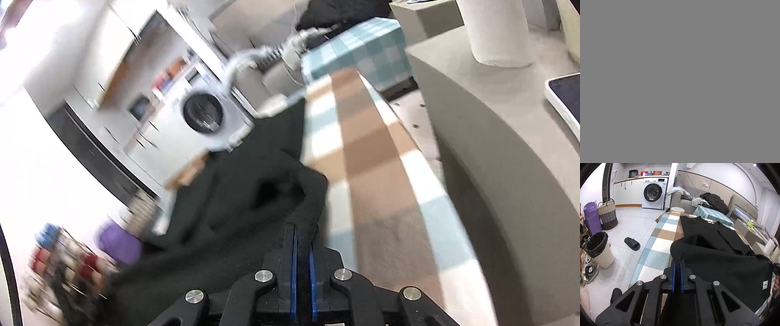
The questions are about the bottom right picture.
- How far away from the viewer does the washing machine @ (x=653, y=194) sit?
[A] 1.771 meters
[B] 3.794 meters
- [A] 1.771 meters
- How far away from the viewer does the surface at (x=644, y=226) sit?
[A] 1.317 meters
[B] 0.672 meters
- [A] 1.317 meters
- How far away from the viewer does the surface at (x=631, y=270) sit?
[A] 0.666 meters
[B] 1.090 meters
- [A] 0.666 meters
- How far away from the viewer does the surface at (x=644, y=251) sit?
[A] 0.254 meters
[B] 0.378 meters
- [A] 0.254 meters
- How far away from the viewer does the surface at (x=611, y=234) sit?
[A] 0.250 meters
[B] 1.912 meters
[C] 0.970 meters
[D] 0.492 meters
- [C] 0.970 meters
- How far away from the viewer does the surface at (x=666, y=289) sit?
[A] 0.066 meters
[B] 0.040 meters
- [A] 0.066 meters
